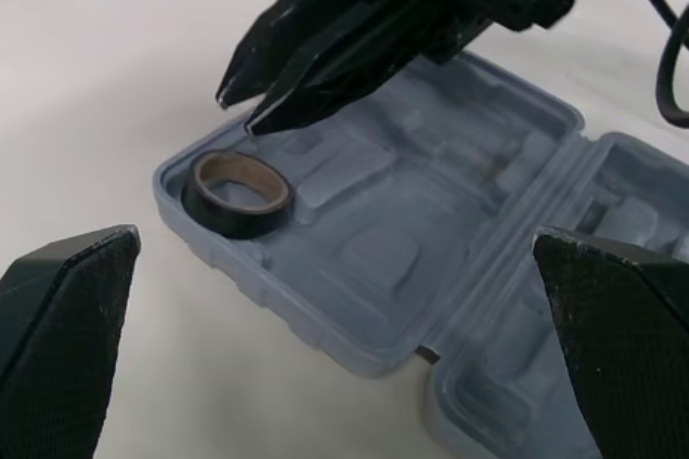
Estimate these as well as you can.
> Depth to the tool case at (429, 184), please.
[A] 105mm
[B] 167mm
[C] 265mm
C
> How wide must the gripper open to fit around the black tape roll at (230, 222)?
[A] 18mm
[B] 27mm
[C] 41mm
C
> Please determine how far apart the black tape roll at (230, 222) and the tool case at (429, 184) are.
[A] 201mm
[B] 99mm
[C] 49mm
B
